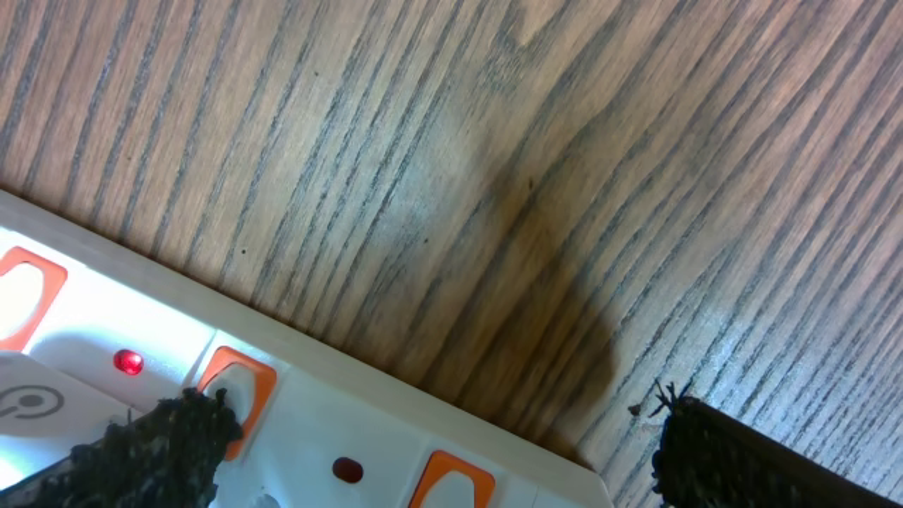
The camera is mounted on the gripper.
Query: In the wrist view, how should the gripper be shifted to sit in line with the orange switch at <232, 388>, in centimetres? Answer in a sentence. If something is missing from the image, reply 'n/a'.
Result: Centering the claw on the orange switch at <232, 388> means moving it 4.8 centimetres left and 0.1 centimetres up.
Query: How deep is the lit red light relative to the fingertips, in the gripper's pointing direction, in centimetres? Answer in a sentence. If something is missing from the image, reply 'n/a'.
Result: The forward distance from the fingertips along the tool axis to the lit red light is 0.9 centimetres.
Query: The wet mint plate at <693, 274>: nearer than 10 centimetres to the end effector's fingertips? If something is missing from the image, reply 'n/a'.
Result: n/a
